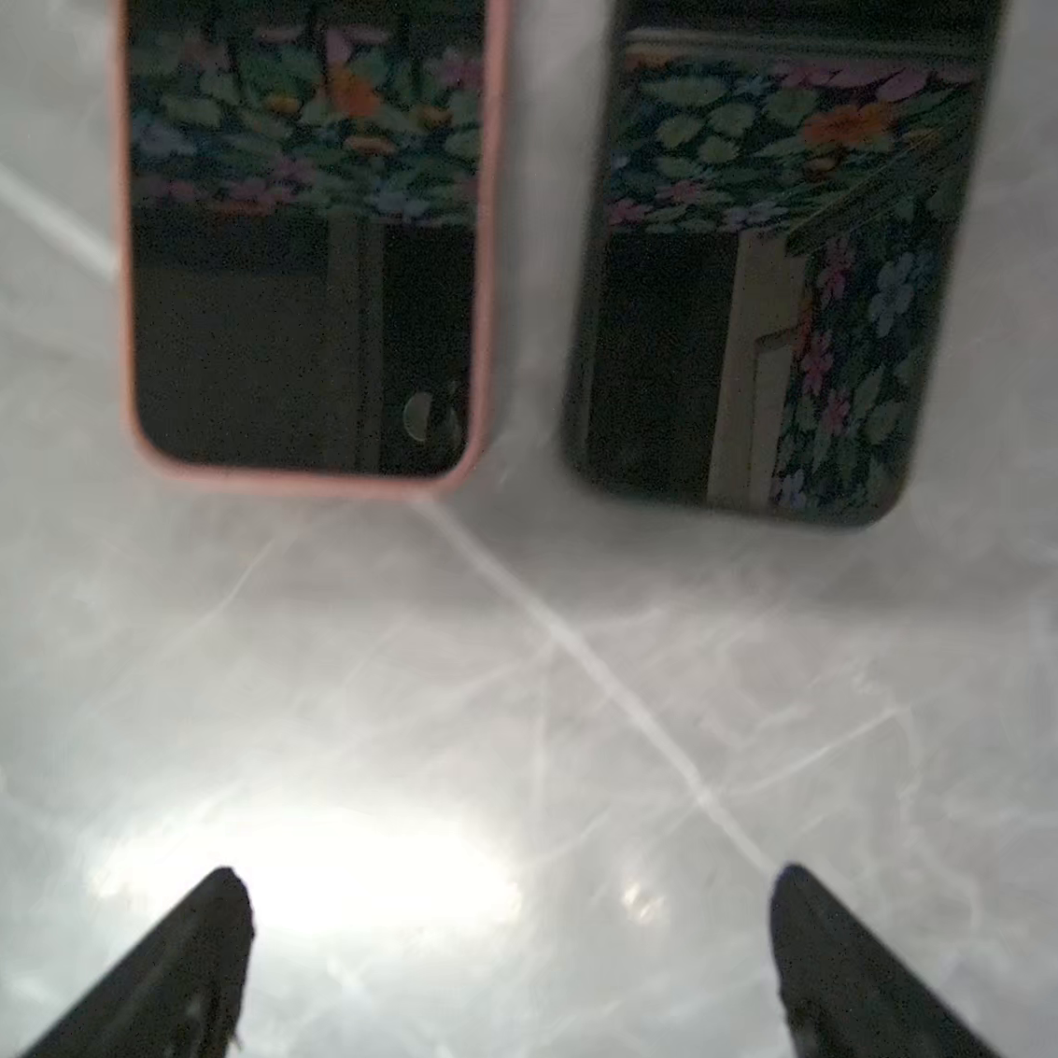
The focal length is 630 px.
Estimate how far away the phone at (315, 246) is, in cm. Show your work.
True size ~ 7.2 cm
Endpoints: (123, 244), (491, 248)
Size in pixels = sqrt((491 - 123)**2 + (248 - 244)**2) = 368 px
Distance = focal length * true size / size in pixels = 630 * 7.2 / 368 = 12.3 cm
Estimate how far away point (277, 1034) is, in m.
0.16
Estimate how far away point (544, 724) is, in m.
0.15
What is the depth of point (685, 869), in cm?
15.1
